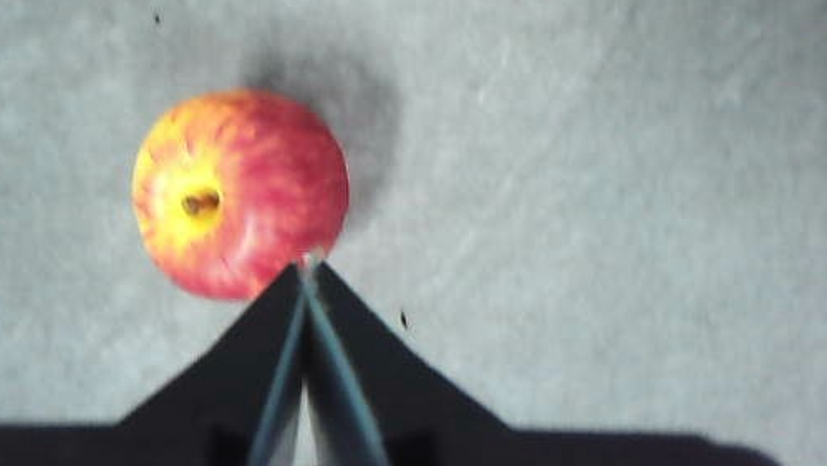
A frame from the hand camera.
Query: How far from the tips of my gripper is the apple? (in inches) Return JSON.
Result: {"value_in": 4.3}
